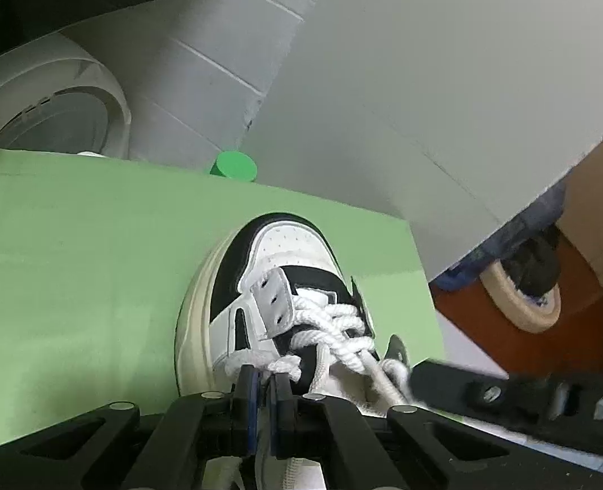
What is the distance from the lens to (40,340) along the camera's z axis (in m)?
0.216

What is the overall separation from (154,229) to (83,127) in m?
0.229

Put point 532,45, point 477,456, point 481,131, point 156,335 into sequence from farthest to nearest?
point 481,131
point 532,45
point 156,335
point 477,456

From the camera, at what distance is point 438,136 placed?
0.384 m

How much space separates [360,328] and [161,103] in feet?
1.381

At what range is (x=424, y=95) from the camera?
36.6cm

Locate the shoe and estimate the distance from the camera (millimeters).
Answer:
(266, 297), 210 millimeters

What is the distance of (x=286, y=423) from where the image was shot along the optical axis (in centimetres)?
9.9

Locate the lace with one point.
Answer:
(334,331)

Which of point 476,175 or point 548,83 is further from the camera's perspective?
point 476,175

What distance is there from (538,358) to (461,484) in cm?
123.1

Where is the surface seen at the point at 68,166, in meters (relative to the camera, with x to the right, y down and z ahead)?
(-0.185, -0.067, 0.295)

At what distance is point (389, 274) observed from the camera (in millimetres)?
392

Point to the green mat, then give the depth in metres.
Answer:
[41, 281], 0.237 metres

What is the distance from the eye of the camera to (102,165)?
1.020 ft

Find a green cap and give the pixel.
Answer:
[234, 166]

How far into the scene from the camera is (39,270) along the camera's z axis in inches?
9.44

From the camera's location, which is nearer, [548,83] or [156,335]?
[156,335]

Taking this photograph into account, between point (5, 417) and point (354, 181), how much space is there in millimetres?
395

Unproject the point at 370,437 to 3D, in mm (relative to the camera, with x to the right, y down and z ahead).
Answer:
(15, 39, 79)

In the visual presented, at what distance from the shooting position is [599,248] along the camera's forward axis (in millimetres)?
1590
